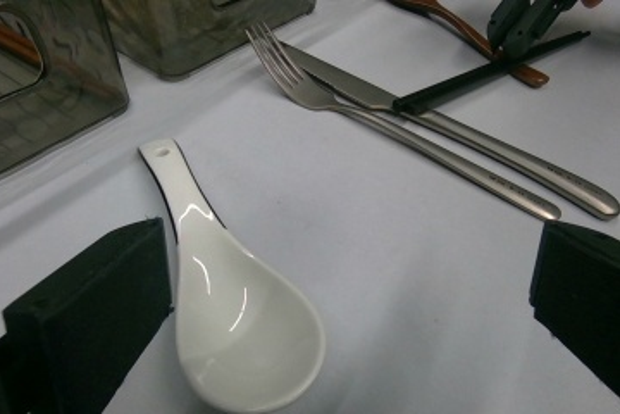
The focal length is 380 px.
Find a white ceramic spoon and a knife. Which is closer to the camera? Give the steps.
White ceramic spoon: pixel (248, 332), depth ~ 12.0 cm
Knife: pixel (374, 99), depth ~ 22.0 cm
Comparison: 12.0 < 22.0
Closer to the camera: white ceramic spoon
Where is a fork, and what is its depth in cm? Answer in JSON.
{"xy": [302, 90], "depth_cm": 21.9}
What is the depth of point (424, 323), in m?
0.141
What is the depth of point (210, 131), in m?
0.192
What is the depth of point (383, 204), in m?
0.176
